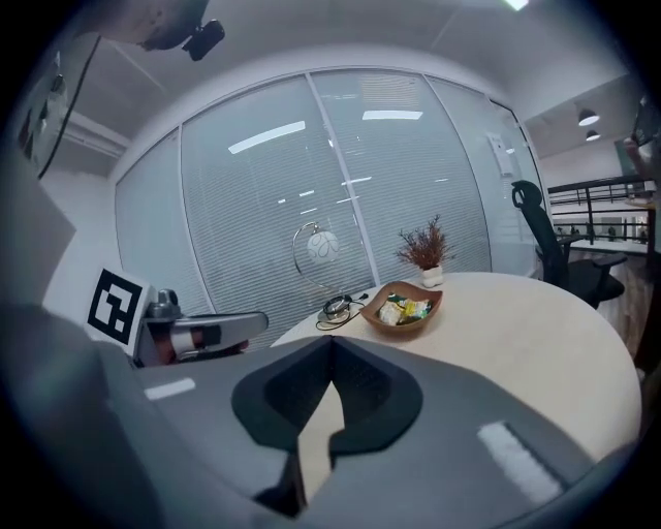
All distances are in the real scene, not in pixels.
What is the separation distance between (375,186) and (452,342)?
871mm

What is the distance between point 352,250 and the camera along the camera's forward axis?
0.917m

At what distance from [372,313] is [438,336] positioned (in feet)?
0.682

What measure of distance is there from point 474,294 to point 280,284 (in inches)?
36.74

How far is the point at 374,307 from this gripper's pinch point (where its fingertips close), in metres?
0.440

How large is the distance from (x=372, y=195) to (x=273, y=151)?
2.219 ft

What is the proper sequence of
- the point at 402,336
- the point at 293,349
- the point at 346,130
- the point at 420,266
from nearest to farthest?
the point at 293,349 → the point at 402,336 → the point at 420,266 → the point at 346,130

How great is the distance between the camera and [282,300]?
914 millimetres

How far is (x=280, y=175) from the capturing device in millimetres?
841

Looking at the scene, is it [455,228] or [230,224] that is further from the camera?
[455,228]

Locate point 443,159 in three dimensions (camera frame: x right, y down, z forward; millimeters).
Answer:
(811, -746, 887)

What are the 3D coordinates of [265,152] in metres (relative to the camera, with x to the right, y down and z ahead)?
(-0.421, -0.678, 0.815)

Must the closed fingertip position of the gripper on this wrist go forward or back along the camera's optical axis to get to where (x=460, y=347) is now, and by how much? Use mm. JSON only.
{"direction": "forward", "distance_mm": 158}

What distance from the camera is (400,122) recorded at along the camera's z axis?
33.02 inches

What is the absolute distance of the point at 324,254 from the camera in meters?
0.570

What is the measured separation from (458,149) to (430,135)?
0.282 meters

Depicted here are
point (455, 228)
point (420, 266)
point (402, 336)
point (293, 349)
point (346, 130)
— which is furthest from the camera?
point (455, 228)

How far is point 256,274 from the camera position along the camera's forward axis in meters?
0.887

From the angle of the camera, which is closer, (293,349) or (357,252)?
(293,349)

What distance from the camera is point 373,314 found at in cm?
47.8

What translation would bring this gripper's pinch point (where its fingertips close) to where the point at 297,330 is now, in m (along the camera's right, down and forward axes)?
(-0.140, 0.234, 0.502)

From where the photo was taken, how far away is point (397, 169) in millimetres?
873

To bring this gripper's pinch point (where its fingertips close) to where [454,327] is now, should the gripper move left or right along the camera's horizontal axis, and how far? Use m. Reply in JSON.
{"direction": "right", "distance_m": 0.326}

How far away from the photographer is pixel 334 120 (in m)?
0.813

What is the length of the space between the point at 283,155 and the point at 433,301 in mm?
1060

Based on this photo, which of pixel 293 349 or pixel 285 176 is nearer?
pixel 293 349

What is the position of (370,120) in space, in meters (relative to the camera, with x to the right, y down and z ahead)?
(0.248, -0.948, 0.826)
